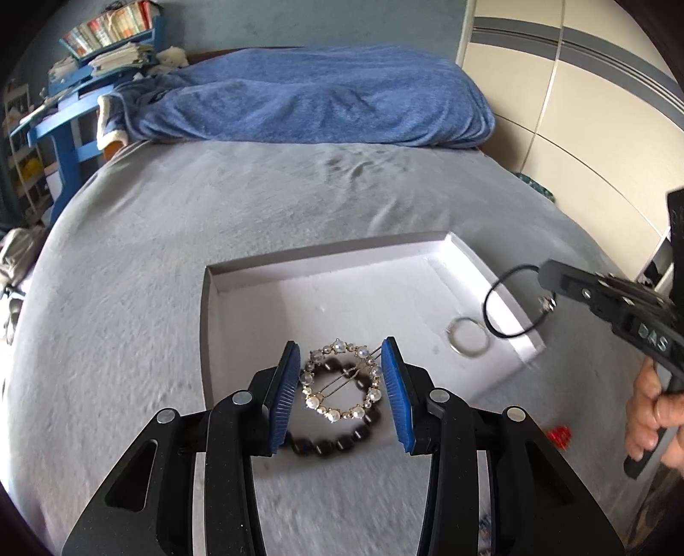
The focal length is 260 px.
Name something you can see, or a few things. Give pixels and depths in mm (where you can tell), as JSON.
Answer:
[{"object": "black bead bracelet", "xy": [331, 446]}, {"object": "rumpled blue blanket", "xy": [320, 99], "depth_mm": 654}, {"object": "silver ring", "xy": [468, 338]}, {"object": "gold ring-shaped pearl clip", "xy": [342, 381]}, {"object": "shallow white tray", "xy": [324, 257], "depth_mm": 274}]

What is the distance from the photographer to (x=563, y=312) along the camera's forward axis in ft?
0.953

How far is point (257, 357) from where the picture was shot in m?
0.208

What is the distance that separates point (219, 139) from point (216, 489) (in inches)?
32.51

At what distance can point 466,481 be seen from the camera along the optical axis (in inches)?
1.71

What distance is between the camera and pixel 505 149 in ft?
3.988

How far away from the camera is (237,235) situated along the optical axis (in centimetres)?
32.4

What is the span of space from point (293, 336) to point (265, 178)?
33.8 cm

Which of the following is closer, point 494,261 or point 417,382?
point 417,382

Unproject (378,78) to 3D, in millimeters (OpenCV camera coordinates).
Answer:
(126, -711, 708)

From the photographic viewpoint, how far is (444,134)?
2.406ft

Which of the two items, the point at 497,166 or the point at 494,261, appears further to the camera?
the point at 497,166

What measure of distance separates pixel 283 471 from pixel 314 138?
0.797 meters

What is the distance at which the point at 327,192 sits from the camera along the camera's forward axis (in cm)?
42.5

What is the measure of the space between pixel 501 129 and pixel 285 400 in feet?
5.835

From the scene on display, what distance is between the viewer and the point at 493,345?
0.240 m

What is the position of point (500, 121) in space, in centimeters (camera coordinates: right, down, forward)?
(97.0, -98.7, 117.3)

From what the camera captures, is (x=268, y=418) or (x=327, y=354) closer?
(x=268, y=418)
